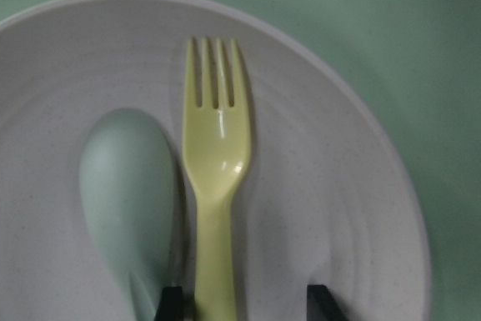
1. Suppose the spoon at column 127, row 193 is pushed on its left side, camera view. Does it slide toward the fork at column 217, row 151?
yes
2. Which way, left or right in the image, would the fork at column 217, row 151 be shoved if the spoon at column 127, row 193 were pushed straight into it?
right
